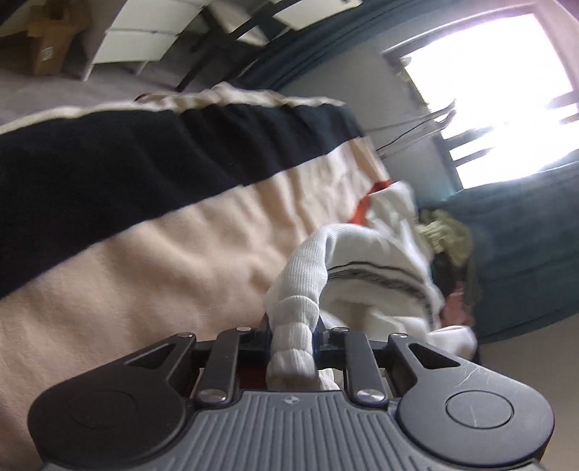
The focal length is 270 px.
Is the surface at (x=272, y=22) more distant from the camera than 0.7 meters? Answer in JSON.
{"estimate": true}
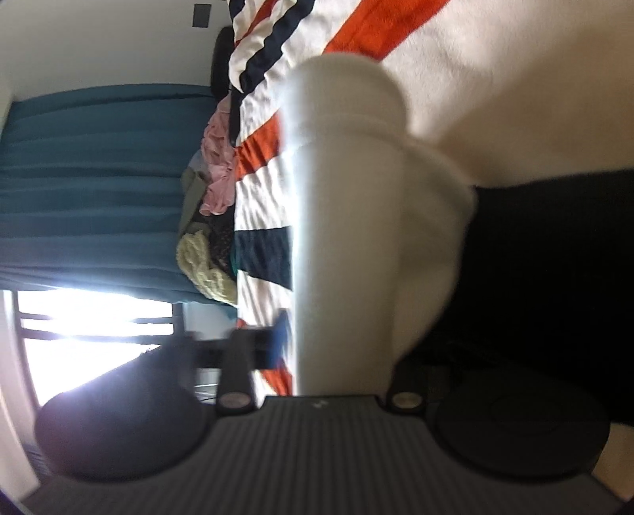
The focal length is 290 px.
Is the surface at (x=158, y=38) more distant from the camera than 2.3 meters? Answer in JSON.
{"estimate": false}
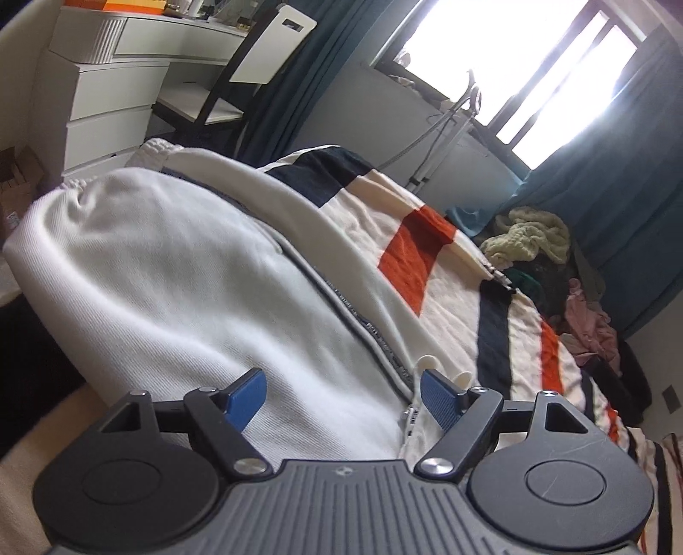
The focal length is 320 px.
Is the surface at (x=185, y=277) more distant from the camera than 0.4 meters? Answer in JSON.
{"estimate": false}
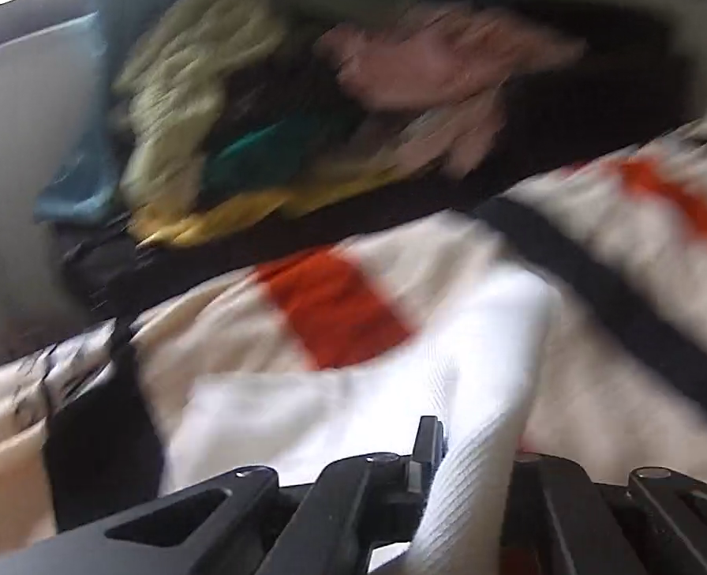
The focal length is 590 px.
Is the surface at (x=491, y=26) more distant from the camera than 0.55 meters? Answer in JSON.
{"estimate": true}
